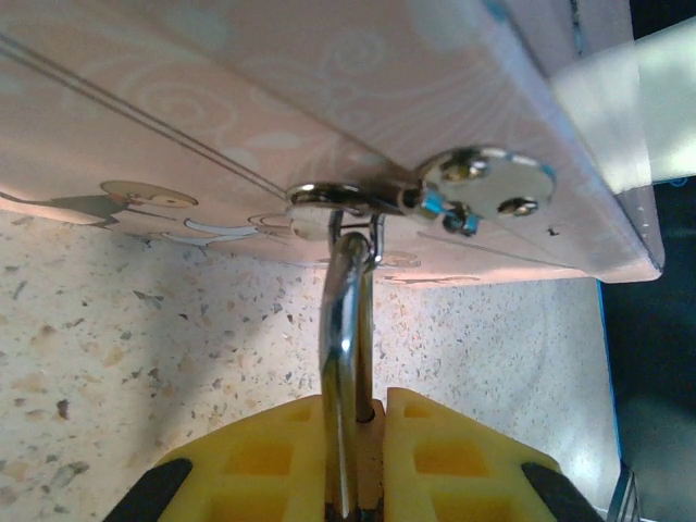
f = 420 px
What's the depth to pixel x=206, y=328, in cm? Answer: 10.3
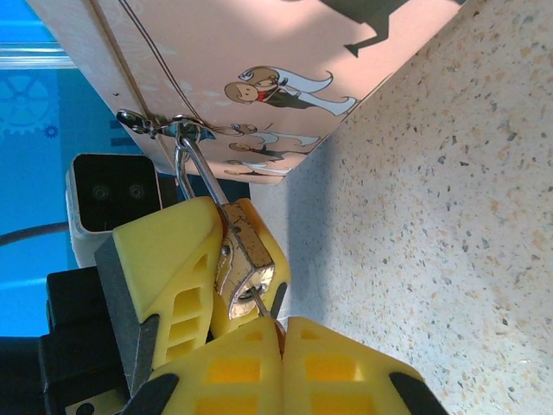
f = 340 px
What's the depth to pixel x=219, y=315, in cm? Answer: 12.4
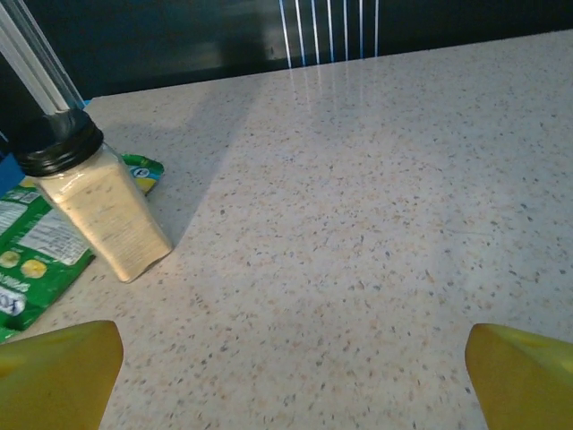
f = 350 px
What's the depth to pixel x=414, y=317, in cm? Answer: 18.9
